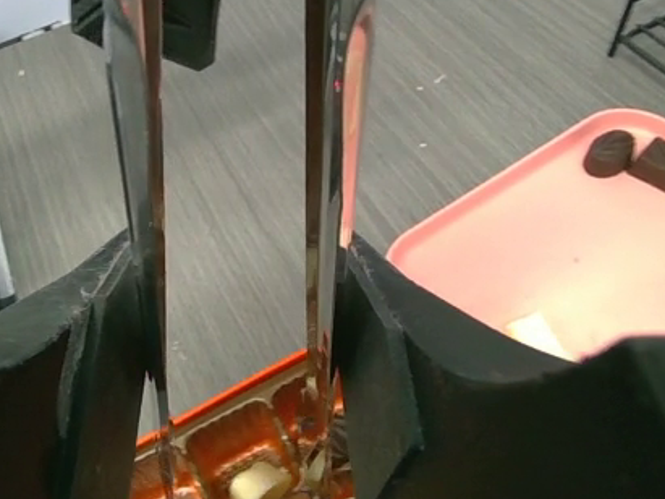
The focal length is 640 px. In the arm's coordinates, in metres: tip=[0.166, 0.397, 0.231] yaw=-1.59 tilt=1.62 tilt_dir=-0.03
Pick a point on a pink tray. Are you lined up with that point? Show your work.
Pink tray: pixel (614, 258)
Spot straight below the gripper: (306, 493)
Gap right in the picture ≈ 0.182 m
Gap up in the picture ≈ 0.118 m
Picture right, in the arm's axes = (cos(yaw), sin(yaw)) = (cos(-1.59), sin(-1.59)) = (-0.019, -1.000)
Picture up, in the arm's axes = (-sin(yaw), cos(yaw)) = (1.000, -0.019)
Move = gap right × picture right + gap up × picture up = 0.182 × (-0.019, -1.000) + 0.118 × (1.000, -0.019) = (0.115, -0.184) m
New position = tip + move = (0.166, 0.397) + (0.115, -0.184) = (0.281, 0.213) m
Distance to move = √(0.115² + (-0.184)²) = 0.217 m
Lined up (within 0.02 m)? 0.217 ≥ 0.02, so no
